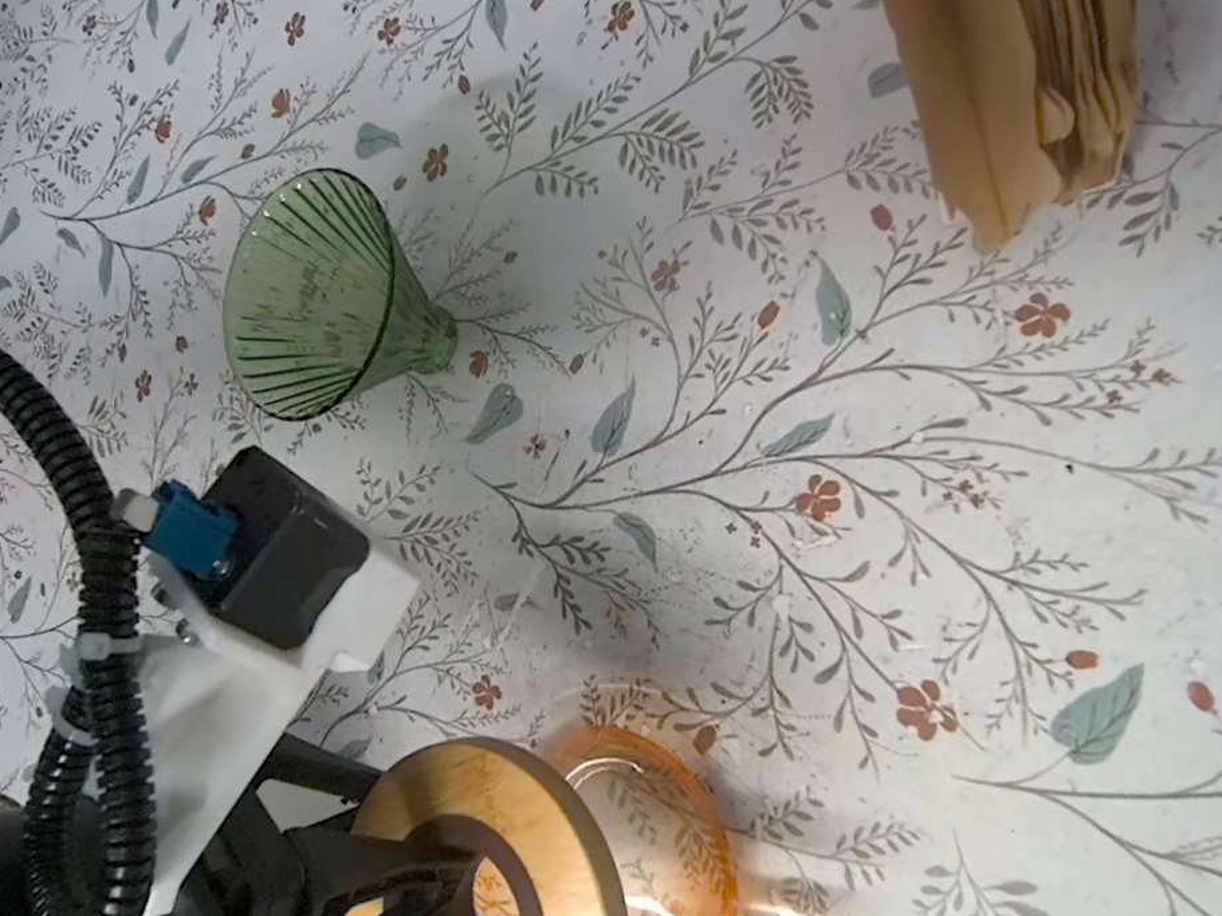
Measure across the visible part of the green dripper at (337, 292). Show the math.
True size ≈ 8.5 cm
Endpoints: (230, 360), (400, 253)
Size in pixels = √((400 − 230)² + (360 − 253)²) = 201 px
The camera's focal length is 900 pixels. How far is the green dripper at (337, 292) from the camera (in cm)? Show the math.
Depth = focal length × true size ÷ size in pixels = 900 × 8.5 ÷ 201 = 38.1 cm
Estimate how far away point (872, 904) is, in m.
0.30
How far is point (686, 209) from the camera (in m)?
0.37
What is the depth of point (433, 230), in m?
0.44
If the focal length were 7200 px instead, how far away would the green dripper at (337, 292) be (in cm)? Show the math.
Depth = focal length × true size ÷ size in pixels = 7200 × 8.5 ÷ 201 = 304.5 cm
